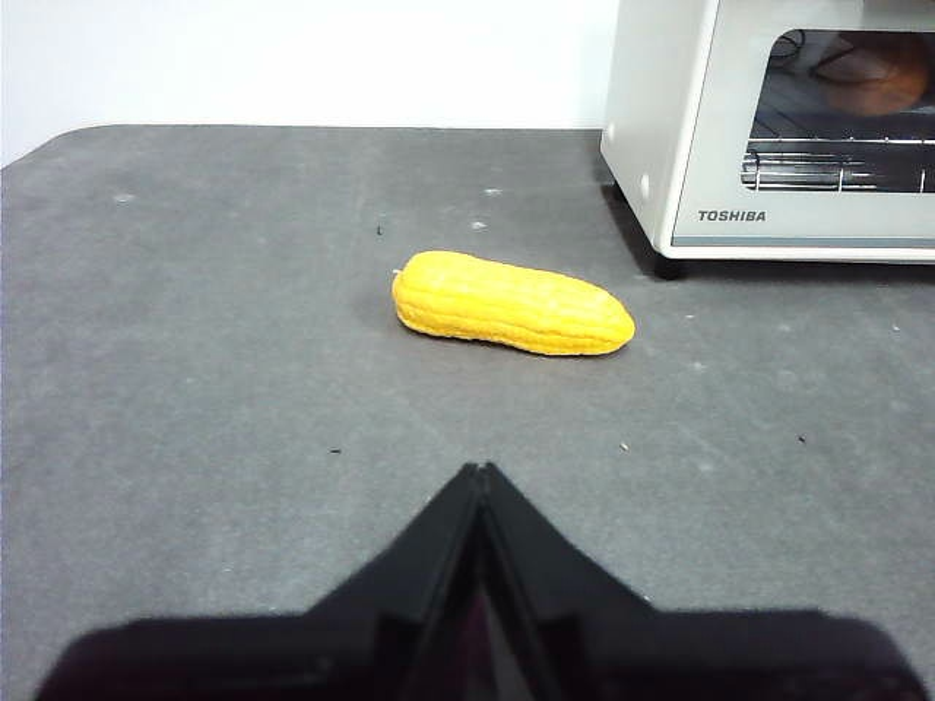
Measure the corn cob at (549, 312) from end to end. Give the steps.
Physical size ≈ 13.7 cm
Endpoints: (391, 285), (636, 327)
Apparent size = √((636 - 391)² + (327 - 285)²) = 249 px
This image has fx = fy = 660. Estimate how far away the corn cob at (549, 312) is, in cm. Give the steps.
Distance from the camera = focal length · physical size / apparent size = 660 · 13.7 / 249 = 36.3 cm
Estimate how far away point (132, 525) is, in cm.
26.3
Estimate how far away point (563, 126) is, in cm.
73.9
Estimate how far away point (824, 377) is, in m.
0.356
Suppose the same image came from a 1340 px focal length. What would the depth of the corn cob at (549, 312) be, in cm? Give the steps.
Distance from the camera = focal length · physical size / apparent size = 1340 · 13.7 / 249 = 73.7 cm
